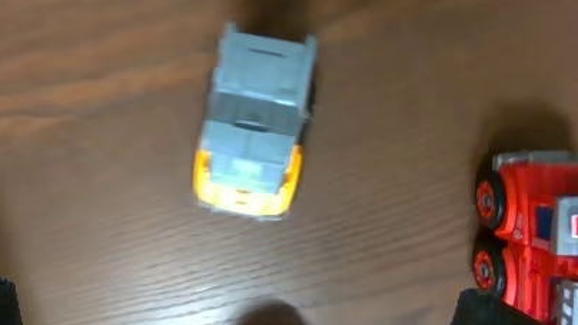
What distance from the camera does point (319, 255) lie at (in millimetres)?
305

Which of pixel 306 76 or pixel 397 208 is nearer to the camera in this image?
pixel 306 76

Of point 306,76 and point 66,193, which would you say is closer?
point 306,76

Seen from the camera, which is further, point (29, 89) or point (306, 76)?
point (29, 89)

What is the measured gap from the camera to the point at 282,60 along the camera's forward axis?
23.3cm

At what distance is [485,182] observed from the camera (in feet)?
0.95

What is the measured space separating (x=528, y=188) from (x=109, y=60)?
25.8cm

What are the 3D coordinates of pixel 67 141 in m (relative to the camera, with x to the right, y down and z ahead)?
(-0.147, -0.014, 0.293)

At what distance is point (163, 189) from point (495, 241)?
206 mm

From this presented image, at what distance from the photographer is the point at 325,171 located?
302 millimetres

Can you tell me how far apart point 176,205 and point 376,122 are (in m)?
0.14

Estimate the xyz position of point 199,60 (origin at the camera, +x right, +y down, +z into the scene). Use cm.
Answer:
(-5.8, -6.6, 29.4)

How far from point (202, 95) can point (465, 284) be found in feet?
0.68

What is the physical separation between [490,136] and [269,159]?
15.3 cm

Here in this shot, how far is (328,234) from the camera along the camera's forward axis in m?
0.30

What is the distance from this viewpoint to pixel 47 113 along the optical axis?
0.955ft

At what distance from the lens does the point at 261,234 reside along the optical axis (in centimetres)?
30.2

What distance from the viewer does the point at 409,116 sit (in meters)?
0.30

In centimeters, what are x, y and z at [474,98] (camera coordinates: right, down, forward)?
(11.4, -4.0, 30.3)

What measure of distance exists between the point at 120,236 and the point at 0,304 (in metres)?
0.22

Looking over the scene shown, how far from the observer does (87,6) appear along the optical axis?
28.8 centimetres
